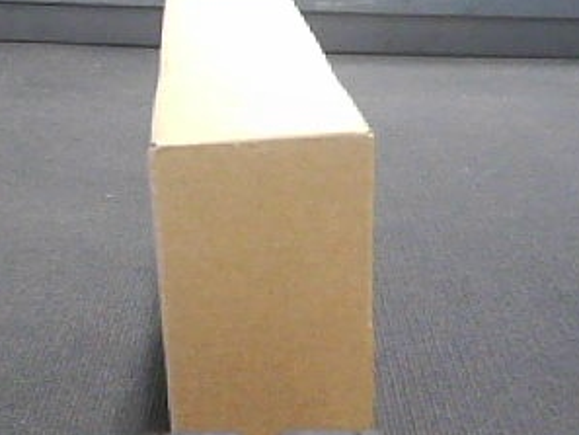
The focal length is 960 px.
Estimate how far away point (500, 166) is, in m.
0.664
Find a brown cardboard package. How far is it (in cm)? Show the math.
Location: (260, 205)
Endpoints: (154, 233), (373, 233)
Size in the image = 373 − 154 = 219 px
True size ≈ 5.6 cm
Depth = focal length × true size ÷ size in the image = 960 × 5.6 ÷ 219 = 24.5 cm
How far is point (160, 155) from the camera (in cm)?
23.9
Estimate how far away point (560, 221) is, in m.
0.579
